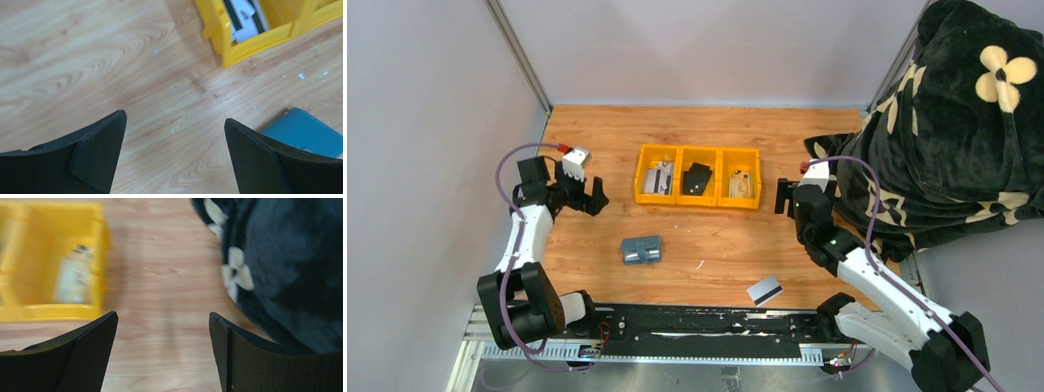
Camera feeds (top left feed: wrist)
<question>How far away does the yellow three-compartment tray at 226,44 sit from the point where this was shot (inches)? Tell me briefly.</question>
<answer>Looking through the camera, the yellow three-compartment tray at 226,44 is about 8.3 in away.</answer>
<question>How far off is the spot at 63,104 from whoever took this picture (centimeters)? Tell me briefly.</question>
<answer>From where the picture was taken, the spot at 63,104 is about 24.8 cm away.</answer>
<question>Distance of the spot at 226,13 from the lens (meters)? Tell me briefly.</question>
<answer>The estimated depth of the spot at 226,13 from the camera is 0.190 m.</answer>
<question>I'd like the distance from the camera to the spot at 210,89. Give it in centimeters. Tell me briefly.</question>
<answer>The distance from the camera to the spot at 210,89 is 26.3 cm.</answer>
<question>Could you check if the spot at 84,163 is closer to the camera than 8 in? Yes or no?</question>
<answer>Yes</answer>
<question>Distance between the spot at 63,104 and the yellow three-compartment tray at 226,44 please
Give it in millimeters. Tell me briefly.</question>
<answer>From the spot at 63,104 to the yellow three-compartment tray at 226,44 it is 236 mm.</answer>
